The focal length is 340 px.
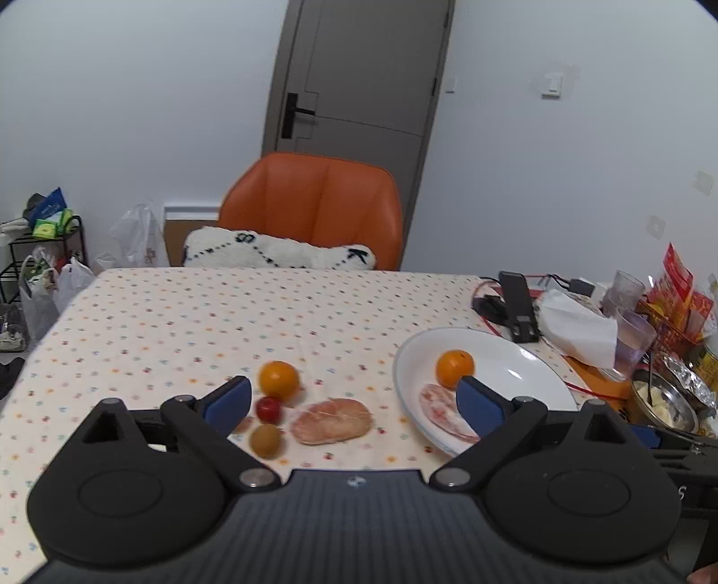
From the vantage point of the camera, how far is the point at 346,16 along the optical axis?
47.70 inches

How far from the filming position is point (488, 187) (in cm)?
125.9

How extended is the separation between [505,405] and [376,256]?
2.264 feet

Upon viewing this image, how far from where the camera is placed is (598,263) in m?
0.796

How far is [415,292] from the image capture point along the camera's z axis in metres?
0.543

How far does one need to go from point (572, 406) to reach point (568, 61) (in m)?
1.163

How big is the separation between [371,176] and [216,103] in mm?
1056

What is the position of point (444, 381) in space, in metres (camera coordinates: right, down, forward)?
(0.091, 0.083, 0.330)

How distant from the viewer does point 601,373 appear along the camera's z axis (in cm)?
41.5

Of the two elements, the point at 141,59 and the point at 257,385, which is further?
the point at 141,59

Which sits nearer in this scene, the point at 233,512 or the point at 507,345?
the point at 233,512

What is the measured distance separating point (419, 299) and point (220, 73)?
1.477 meters

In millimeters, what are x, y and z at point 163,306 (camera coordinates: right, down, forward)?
(-250, 7, 383)

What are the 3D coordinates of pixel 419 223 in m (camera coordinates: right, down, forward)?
(0.353, -0.427, 1.802)

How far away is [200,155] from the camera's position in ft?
4.576

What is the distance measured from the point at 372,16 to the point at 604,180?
1362 mm

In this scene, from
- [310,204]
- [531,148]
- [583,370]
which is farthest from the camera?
[531,148]

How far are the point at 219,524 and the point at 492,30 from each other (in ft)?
5.776

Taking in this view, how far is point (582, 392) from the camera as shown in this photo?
362mm

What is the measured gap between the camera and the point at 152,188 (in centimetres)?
138.5

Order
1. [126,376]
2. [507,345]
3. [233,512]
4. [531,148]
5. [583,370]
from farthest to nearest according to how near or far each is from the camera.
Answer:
[531,148], [583,370], [507,345], [126,376], [233,512]

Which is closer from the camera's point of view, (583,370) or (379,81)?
(583,370)

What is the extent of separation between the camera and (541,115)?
935 mm
